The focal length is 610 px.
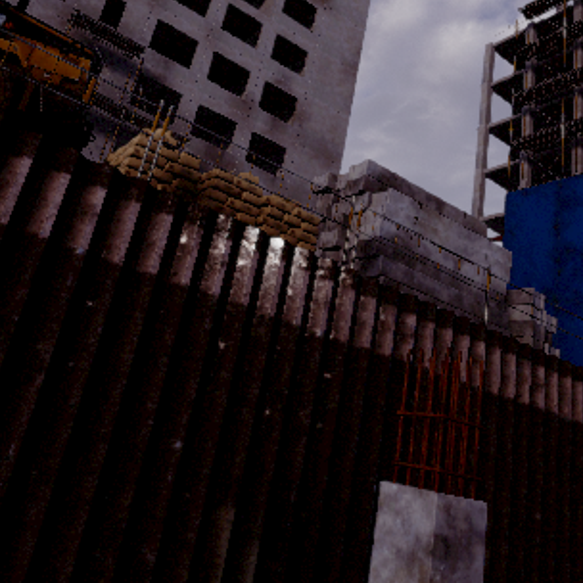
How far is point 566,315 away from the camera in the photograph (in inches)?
1388

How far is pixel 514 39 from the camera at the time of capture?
47.6m

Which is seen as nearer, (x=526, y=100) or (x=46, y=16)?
(x=46, y=16)

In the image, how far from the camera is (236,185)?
414 inches

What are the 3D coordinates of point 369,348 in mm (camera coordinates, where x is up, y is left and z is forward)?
(-874, -1312, 10603)

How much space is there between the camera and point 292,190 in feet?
132

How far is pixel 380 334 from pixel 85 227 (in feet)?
17.7

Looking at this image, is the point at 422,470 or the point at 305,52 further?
the point at 305,52

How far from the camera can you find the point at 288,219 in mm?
11219

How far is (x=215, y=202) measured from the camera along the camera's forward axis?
1022 centimetres

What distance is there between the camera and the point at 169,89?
3553cm

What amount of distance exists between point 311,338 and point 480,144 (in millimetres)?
41282

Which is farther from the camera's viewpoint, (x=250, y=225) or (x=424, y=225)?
(x=424, y=225)

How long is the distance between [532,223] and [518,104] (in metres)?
16.2

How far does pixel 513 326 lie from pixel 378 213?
5.19 meters

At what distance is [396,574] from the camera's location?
500 centimetres

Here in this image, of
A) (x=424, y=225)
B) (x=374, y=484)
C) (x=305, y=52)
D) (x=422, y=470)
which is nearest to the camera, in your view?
(x=422, y=470)

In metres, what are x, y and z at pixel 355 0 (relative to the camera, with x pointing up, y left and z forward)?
(23.07, -5.08, 45.56)

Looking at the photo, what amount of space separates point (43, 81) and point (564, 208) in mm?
34250

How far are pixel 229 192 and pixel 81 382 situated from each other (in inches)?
161

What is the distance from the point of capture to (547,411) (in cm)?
1355

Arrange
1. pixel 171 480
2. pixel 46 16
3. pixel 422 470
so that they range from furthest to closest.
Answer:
1. pixel 46 16
2. pixel 171 480
3. pixel 422 470

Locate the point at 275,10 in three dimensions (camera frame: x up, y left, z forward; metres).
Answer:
(19.85, 1.16, 40.68)
